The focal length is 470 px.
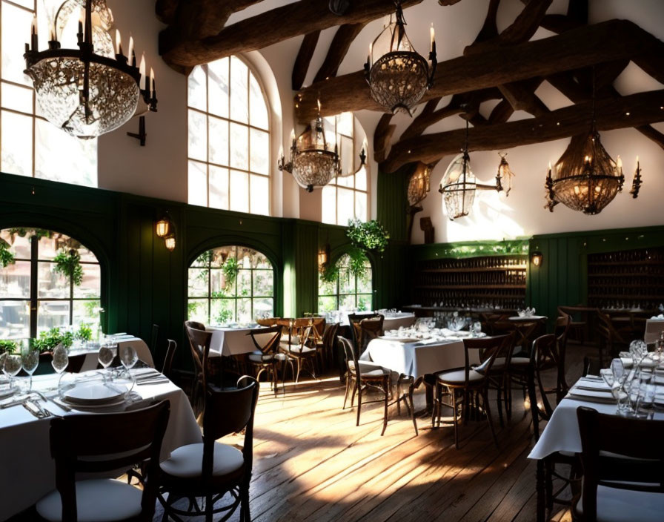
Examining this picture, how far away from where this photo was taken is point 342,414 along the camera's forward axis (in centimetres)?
551

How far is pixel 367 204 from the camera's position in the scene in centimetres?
1150

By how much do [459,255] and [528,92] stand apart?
15.1 feet

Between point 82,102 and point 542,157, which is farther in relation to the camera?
point 542,157

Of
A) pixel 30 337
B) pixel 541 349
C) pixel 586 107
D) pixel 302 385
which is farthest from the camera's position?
pixel 586 107

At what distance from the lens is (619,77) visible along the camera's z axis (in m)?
9.77

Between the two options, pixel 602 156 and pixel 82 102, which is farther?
pixel 602 156

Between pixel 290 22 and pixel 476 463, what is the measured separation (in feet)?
18.7

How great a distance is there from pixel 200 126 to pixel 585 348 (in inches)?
363

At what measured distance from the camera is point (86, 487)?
2.27 m

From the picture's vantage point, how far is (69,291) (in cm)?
600

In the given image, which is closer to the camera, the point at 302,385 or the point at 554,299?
the point at 302,385

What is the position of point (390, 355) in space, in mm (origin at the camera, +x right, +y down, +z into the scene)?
(674, 1081, 5410)

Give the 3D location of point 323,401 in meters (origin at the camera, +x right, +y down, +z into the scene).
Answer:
(-0.11, 1.83, 6.17)

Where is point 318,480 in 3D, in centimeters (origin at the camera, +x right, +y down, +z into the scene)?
(-11, 170, 368)

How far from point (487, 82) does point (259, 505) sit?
266 inches

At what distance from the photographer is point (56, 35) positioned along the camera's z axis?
2791 mm

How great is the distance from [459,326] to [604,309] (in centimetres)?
609

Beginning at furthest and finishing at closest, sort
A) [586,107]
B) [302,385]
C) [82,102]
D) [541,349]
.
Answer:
[586,107], [302,385], [541,349], [82,102]

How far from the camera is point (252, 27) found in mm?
6508

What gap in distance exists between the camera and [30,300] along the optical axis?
5641mm

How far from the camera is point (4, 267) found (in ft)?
17.8

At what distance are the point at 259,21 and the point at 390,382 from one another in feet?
16.8
